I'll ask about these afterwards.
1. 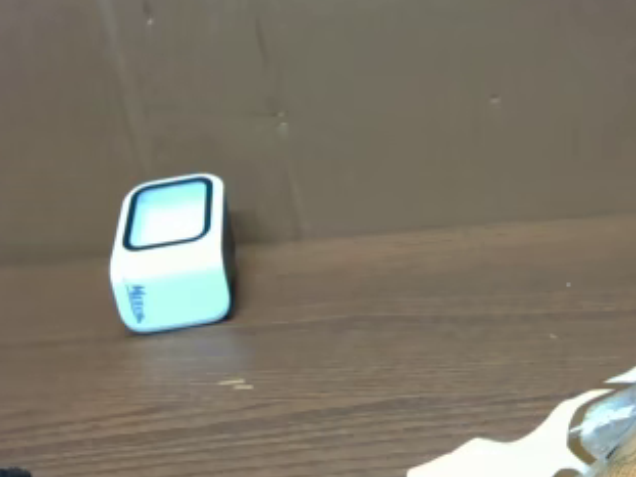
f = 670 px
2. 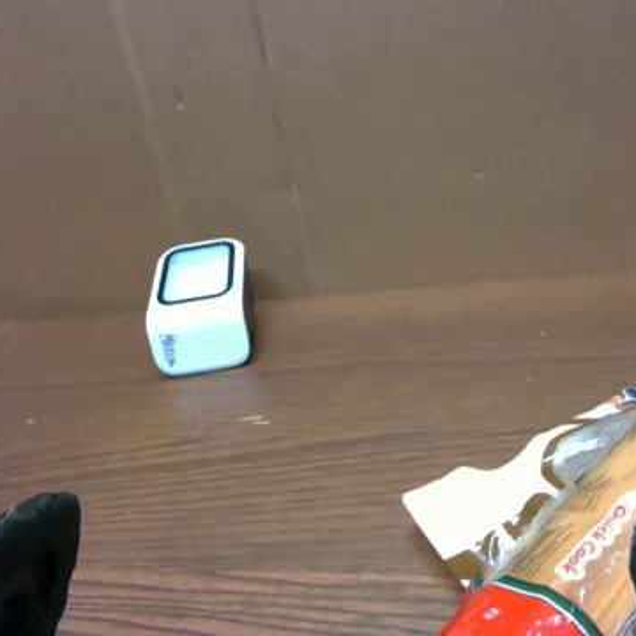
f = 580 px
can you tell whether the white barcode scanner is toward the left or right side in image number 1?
left
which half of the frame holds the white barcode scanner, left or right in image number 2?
left
